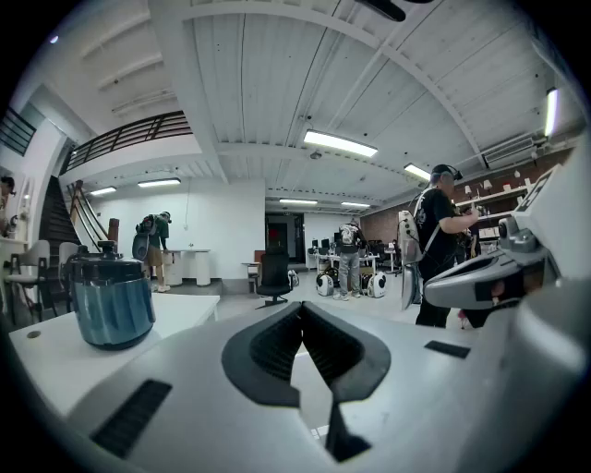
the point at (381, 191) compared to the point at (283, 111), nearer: the point at (283, 111)
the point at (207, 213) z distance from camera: 9.6 ft
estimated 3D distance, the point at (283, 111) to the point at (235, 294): 11.5 ft
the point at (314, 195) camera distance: 14.5 ft
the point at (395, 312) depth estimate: 5.6 ft
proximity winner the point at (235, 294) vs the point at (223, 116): the point at (223, 116)
